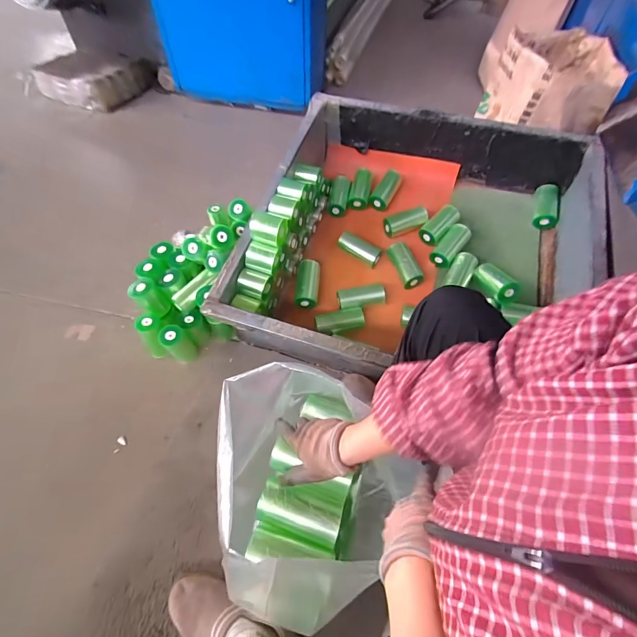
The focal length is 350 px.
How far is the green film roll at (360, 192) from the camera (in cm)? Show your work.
Edges: (365, 169), (356, 210)
Real span ≈ 13.2 cm
Span in the image = √((365 - 356)² + (210 - 169)²) = 42 px
Distance = focal length × real span / span in the image = 350 × 13.2 / 42 = 110.0 cm
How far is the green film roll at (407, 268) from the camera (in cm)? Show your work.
Edges: (394, 243), (416, 286)
Real span ≈ 13.2 cm
Span in the image = √((416 - 394)² + (286 - 243)²) = 48 px
Distance = focal length × real span / span in the image = 350 × 13.2 / 48 = 96.2 cm
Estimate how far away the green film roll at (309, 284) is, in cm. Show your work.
Edges: (310, 259), (304, 308)
Real span ≈ 13.3 cm
Span in the image = √((310 - 304)² + (308 - 259)²) = 49 px
Distance = focal length × real span / span in the image = 350 × 13.3 / 49 = 95.0 cm
